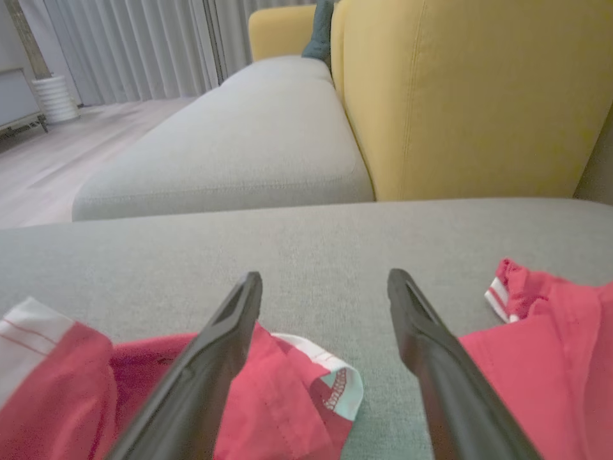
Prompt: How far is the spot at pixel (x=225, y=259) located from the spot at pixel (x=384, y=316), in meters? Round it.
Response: 0.15

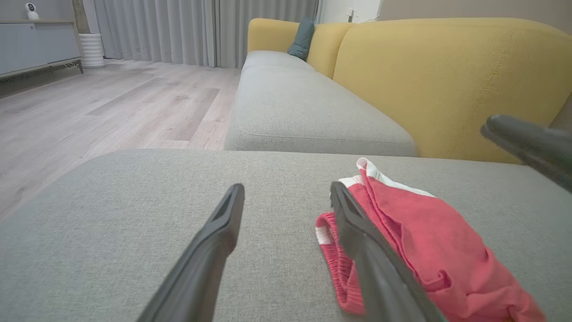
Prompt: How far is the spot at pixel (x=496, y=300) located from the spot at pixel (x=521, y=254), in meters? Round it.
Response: 0.15

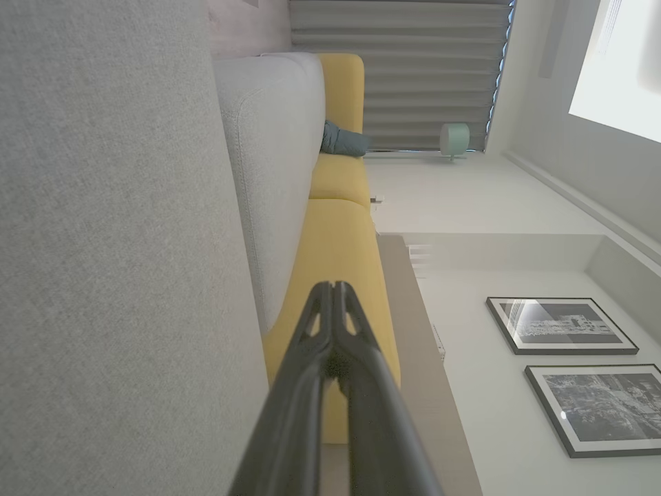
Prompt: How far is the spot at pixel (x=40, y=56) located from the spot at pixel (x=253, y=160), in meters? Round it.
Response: 0.48

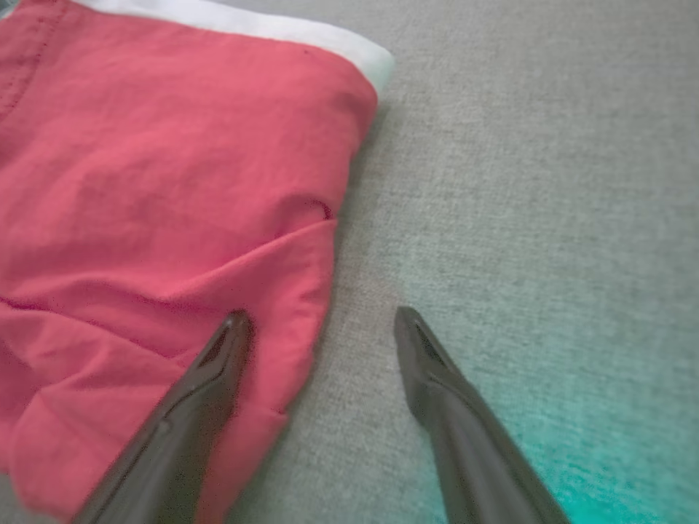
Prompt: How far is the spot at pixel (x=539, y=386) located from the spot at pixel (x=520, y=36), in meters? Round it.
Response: 0.14

